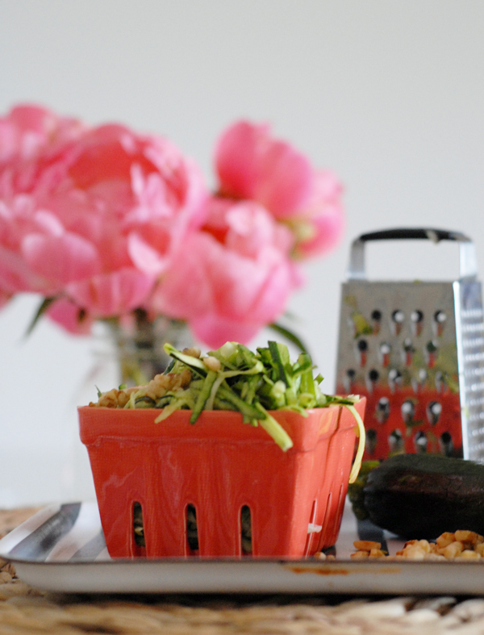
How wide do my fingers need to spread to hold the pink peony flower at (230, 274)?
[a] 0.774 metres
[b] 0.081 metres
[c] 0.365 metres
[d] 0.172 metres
b
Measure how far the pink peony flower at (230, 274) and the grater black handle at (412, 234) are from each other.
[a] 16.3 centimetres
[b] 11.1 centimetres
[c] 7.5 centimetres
a
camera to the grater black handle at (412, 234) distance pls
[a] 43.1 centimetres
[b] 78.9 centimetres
b
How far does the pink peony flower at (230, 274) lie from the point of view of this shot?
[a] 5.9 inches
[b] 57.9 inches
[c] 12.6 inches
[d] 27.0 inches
d
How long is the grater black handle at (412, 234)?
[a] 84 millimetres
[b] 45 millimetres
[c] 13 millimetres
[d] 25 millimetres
a
